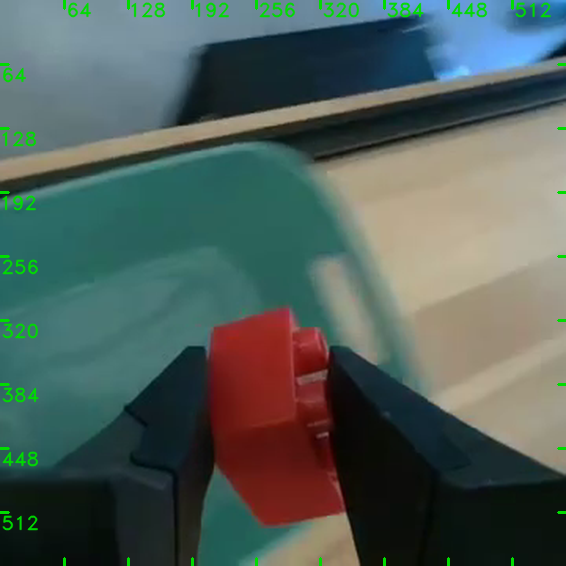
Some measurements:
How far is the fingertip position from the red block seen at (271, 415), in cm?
2.2 centimeters from the fingertips.

